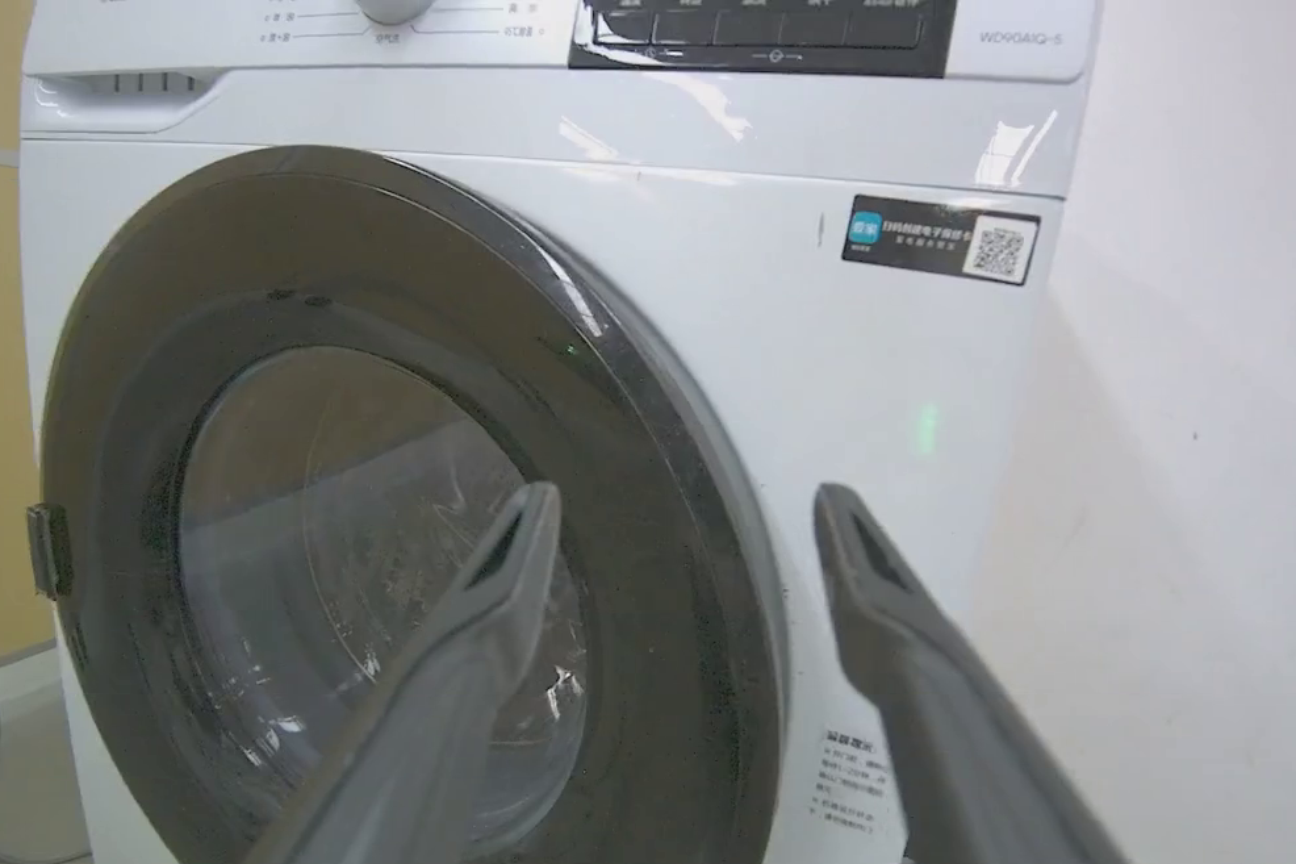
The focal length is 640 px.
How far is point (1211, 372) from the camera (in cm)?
62.9
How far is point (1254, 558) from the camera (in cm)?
66.0
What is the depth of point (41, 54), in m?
0.358
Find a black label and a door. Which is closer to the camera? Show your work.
Black label: pixel (944, 240), depth: about 23.2 cm
Door: pixel (335, 526), depth: about 42.4 cm
Compare the depths: 23.2 < 42.4
Closer to the camera: black label
